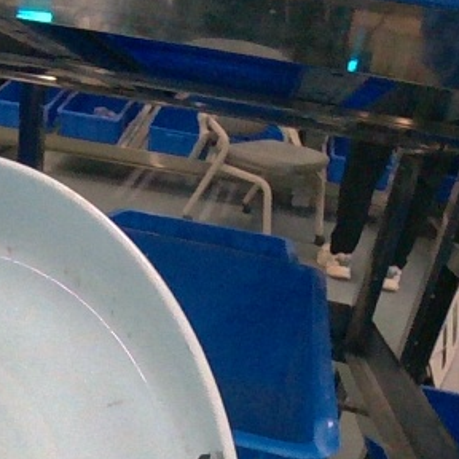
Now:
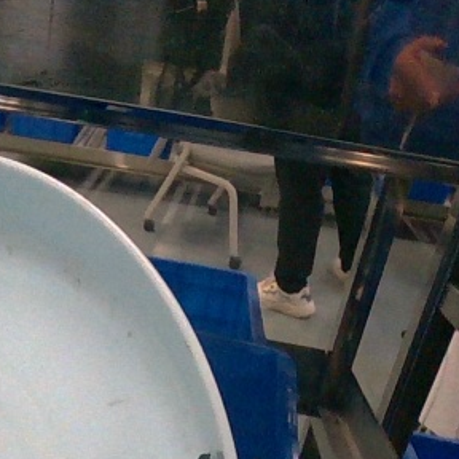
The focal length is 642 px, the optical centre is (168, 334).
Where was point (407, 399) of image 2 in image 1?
[420, 346]
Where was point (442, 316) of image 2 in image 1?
[448, 270]
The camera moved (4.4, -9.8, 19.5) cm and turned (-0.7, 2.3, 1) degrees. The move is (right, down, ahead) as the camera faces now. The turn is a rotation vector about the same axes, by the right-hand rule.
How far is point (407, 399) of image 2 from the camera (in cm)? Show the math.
Same point in image 1: (420, 346)
Lens distortion: small
Corrected for the turn = (420, 346) rotated by (0.7, -2.3, -1) degrees = (391, 334)
Shift in y = 334 - 399 = -65 px
Pixels from centre = 334 - 334 = 0 px
Depth = (focal length * move down - pixels from centre * move ahead) / shift = (642 * (-9.8) - 0 * 19.5) / (-65) = (-6291.6 - 0) / (-65) = -6291.6 / (-65) = 96.8 cm
